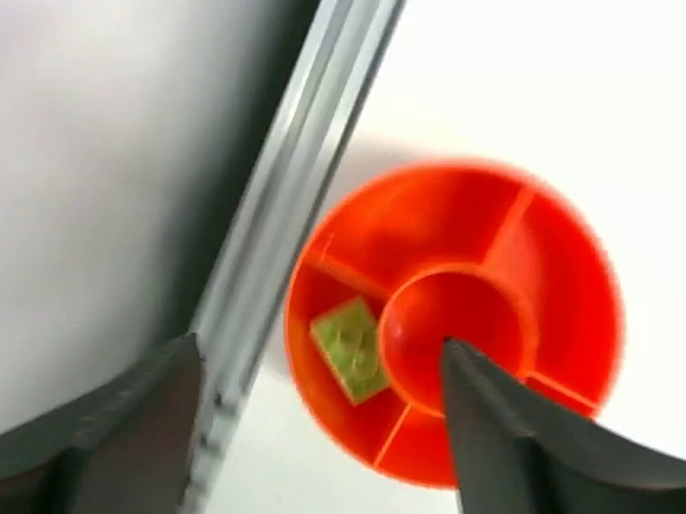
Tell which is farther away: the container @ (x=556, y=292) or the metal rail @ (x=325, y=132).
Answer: metal rail
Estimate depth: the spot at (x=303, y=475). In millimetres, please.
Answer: 384
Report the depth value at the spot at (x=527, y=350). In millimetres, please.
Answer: 247
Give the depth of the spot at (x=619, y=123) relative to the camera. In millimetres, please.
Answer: 346
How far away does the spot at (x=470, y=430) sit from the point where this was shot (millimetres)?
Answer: 118
